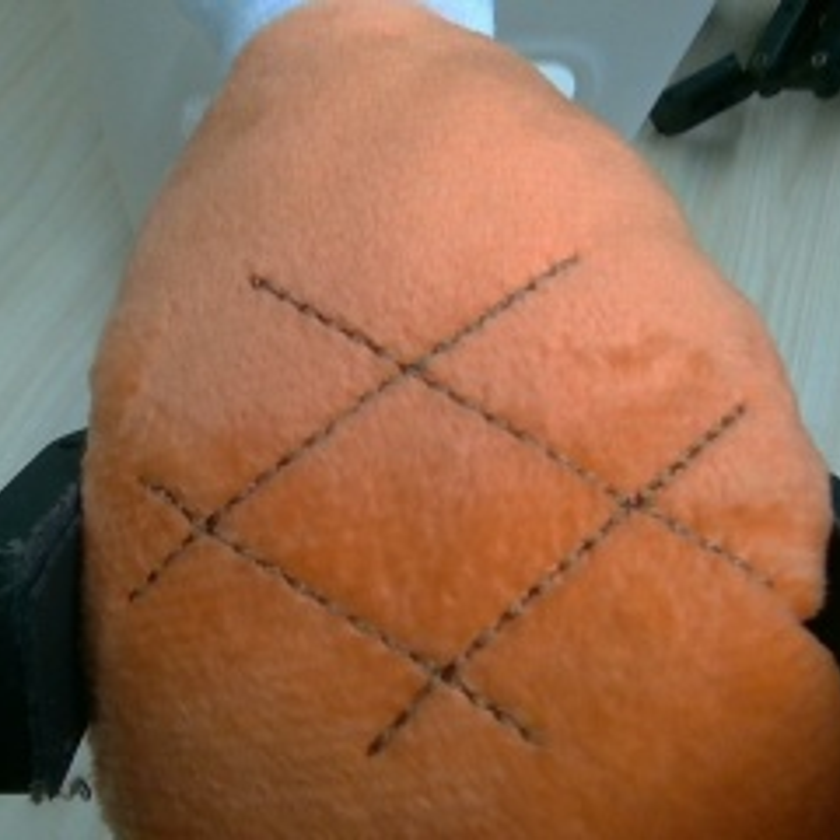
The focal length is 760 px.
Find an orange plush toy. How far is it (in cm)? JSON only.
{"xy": [460, 516], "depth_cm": 6.0}
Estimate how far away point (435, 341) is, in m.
0.063
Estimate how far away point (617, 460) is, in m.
0.061
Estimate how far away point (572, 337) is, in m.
0.062
